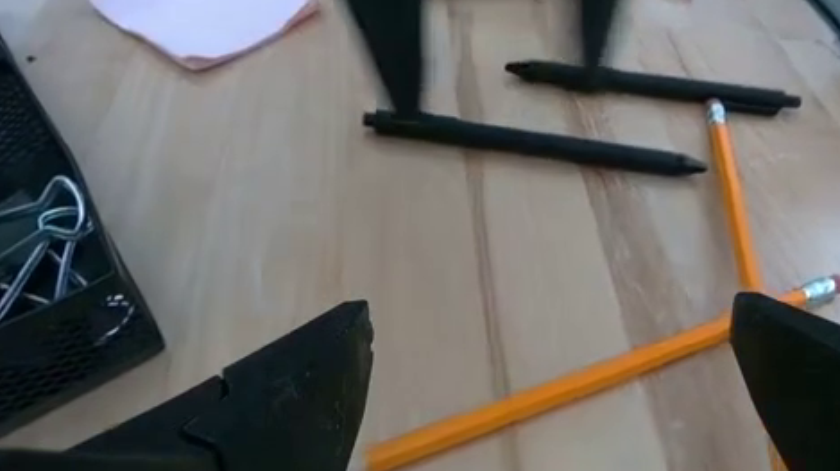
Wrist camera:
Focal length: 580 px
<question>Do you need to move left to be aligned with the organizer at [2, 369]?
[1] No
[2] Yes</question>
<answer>2</answer>
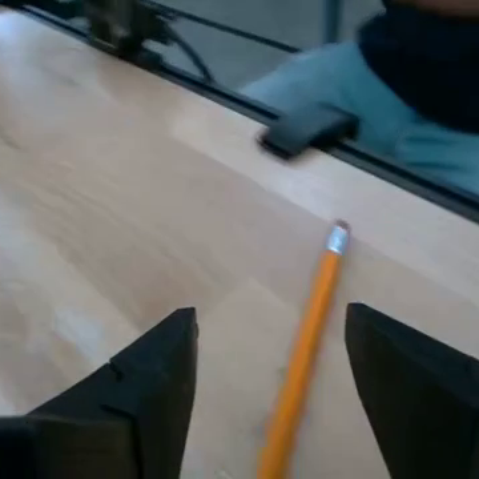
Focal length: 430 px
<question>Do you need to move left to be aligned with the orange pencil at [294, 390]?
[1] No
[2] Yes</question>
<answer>1</answer>
